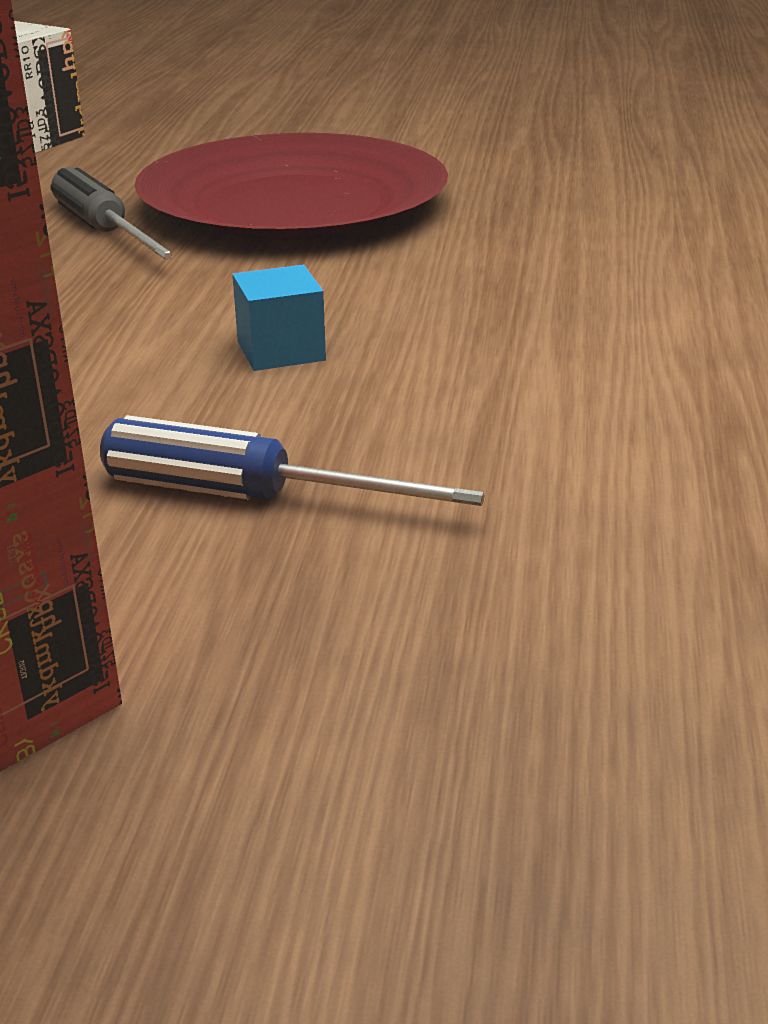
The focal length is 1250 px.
The plate at (291,183) lies at a distance from the block at (279,317) of about 24.1cm.
Point (726,287) lies at a distance from point (354,181) of about 24.2cm.
Point (646,45) lies at a distance from the screwdriver at (230,463) of about 78.1cm.
Point (136,99) lies at a distance from point (380,187) of about 29.1cm.
Point (435,868) lies at a distance from point (44,81) of about 65.2cm.
As for the block at (279,317) and the screwdriver at (230,463), the farther away is the block.
The distance between the lens and the plate at (291,183) is 73.5cm.
